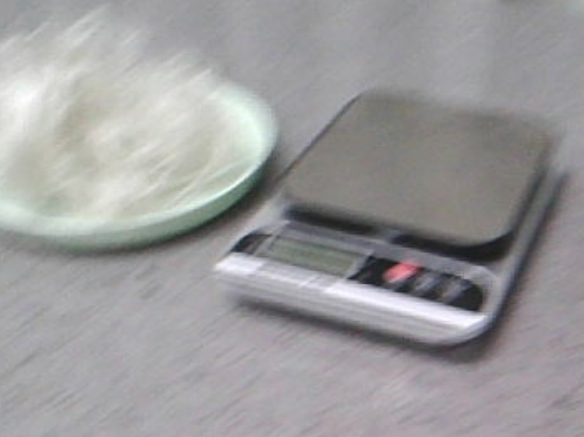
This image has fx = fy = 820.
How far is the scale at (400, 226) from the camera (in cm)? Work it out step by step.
True span ~ 14.2 cm
Opposite edges: (280, 182), (529, 244)
Apparent span = sqrt((529 - 280)**2 + (244 - 182)**2) = 257 px
Distance = focal length * true span / apparent span = 820 * 14.2 / 257 = 45.3 cm
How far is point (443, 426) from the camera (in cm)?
37.3
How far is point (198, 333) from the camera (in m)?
0.416
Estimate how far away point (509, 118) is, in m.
0.519
